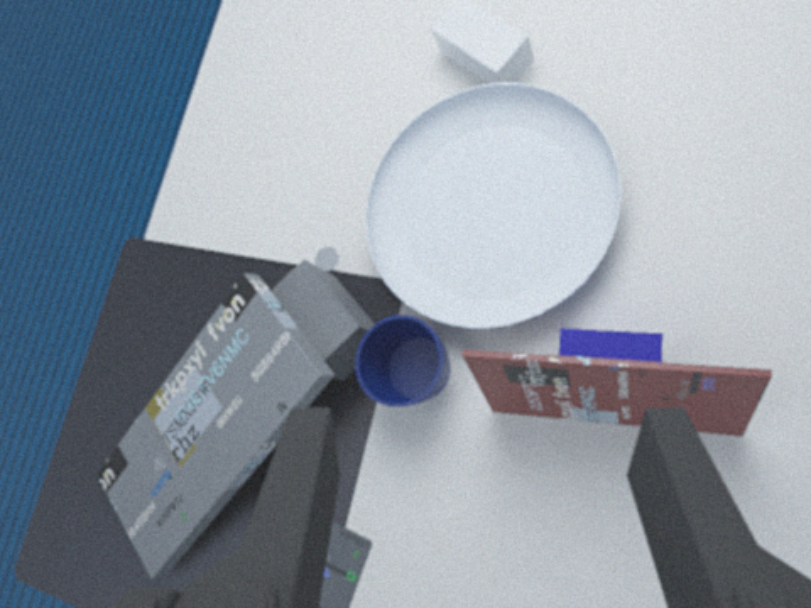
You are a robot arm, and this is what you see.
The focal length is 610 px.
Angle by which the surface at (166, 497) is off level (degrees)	14 degrees
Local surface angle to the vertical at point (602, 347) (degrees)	90 degrees
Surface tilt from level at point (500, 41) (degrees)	0 degrees
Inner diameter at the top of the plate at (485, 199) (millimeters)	182 millimeters
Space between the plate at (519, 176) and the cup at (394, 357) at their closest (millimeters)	8 millimeters
